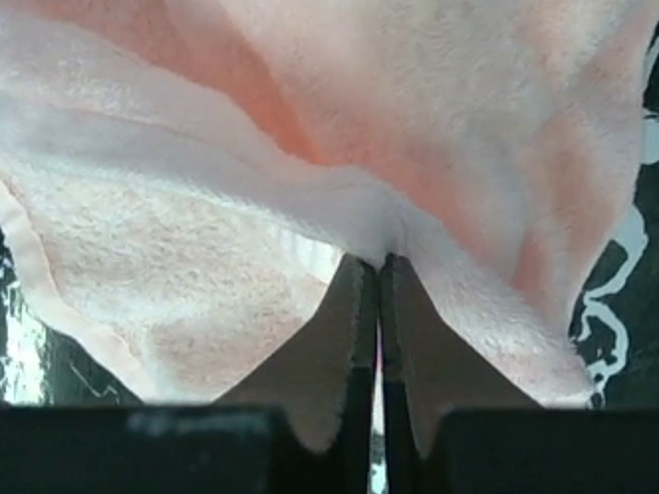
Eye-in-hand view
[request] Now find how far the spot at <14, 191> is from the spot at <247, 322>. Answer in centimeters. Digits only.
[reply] 9.8
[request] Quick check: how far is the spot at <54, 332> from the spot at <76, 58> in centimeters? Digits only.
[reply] 16.3
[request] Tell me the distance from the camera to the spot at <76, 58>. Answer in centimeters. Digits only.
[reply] 19.2
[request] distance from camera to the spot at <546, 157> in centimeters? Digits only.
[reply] 18.0
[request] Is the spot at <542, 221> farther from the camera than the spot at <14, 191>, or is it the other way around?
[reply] spot at <14, 191>
